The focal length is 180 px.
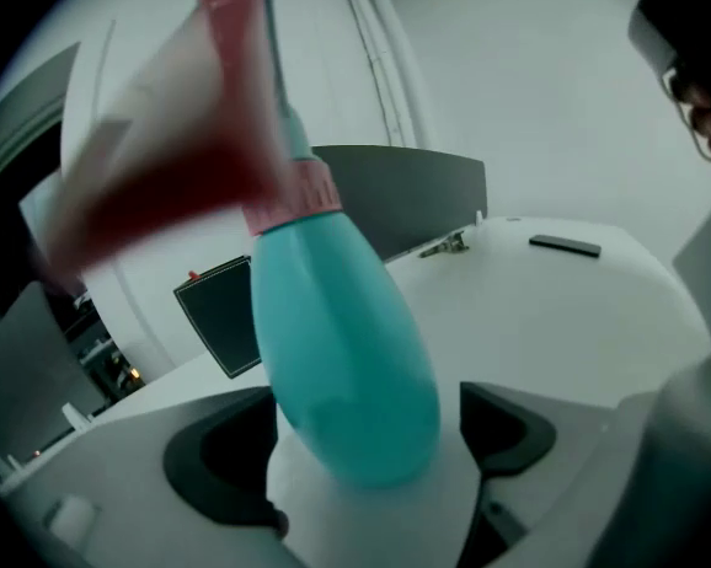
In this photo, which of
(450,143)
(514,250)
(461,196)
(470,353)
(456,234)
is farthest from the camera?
(450,143)

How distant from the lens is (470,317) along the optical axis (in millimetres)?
189

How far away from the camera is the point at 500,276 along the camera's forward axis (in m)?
0.252

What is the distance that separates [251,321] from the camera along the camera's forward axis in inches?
7.33

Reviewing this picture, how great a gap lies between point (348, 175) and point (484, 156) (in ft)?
2.191

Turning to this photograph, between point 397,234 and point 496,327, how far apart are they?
0.296m

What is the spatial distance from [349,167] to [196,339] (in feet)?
1.761

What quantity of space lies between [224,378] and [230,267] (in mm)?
134

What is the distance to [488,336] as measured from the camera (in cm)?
15.6

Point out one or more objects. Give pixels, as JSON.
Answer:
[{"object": "turquoise spray bottle", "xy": [345, 360]}]

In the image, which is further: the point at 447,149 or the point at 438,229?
the point at 447,149

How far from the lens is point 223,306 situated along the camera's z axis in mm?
167

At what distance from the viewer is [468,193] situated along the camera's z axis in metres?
0.540

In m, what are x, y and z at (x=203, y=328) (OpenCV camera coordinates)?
(-0.155, 0.044, 0.157)

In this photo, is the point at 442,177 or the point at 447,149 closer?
the point at 442,177

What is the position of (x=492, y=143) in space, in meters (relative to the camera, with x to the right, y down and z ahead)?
(0.522, -0.559, 0.521)

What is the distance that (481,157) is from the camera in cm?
58.3

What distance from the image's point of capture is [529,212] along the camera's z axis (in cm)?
55.5
